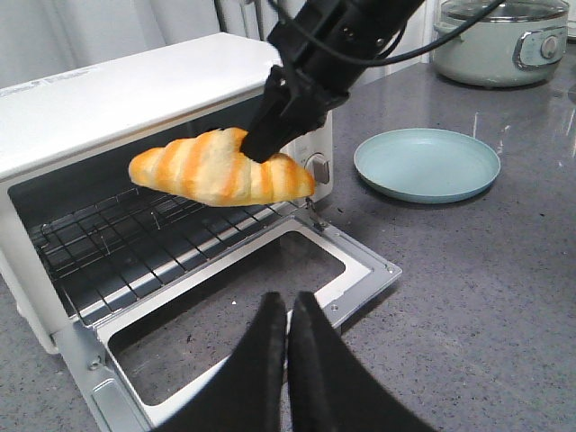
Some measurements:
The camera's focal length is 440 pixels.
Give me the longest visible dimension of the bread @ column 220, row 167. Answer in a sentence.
The maximum extent of the bread @ column 220, row 167 is roughly 15.3 cm.
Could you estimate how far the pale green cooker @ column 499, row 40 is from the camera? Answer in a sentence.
From the lens, the pale green cooker @ column 499, row 40 is about 82.7 cm away.
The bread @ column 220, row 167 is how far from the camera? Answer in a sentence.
The estimated depth of the bread @ column 220, row 167 from the camera is 36.6 cm.
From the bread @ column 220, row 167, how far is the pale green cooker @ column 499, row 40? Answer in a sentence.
Between the bread @ column 220, row 167 and the pale green cooker @ column 499, row 40, the distance is 69.3 cm.
